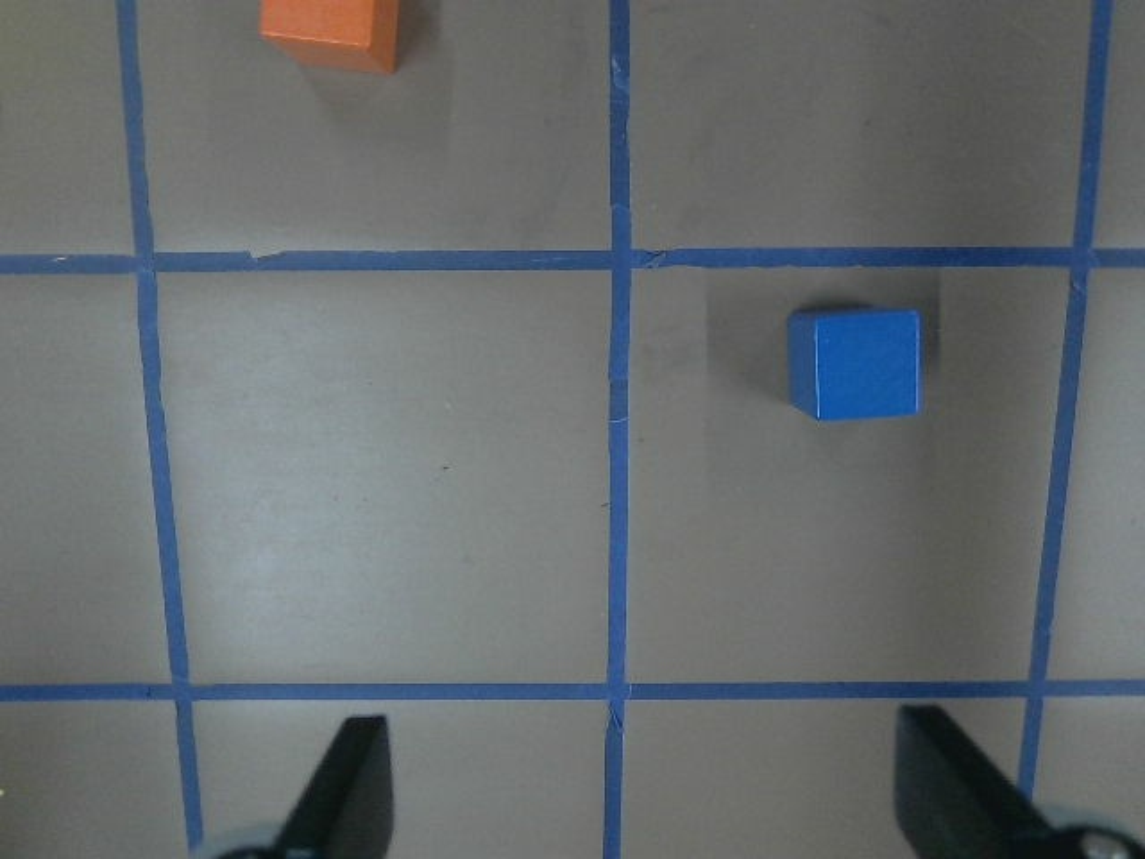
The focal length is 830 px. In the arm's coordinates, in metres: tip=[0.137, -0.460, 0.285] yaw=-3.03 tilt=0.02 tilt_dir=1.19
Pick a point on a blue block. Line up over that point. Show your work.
Blue block: pixel (852, 358)
Spot straight below the gripper: (606, 477)
Offset right in the image ≈ 0.115 m
Offset up in the image ≈ 0.064 m
Image right, in the arm's axes = (cos(yaw), sin(yaw)) = (cos(-3.03), sin(-3.03)) = (-0.994, -0.111)
Image up, in the arm's axes = (-sin(yaw), cos(yaw)) = (0.111, -0.994)
Move = offset right × image right + offset up × image up = 0.115 × (-0.994, -0.111) + 0.064 × (0.111, -0.994) = (-0.107, -0.076) m
New position = tip + move = (0.137, -0.460) + (-0.107, -0.076) = (0.030, -0.536) m
Length of the move = √((-0.107)² + (-0.076)²) = 0.131 m
Lined up already (within 0.02 m)? 0.131 ≥ 0.02, so no
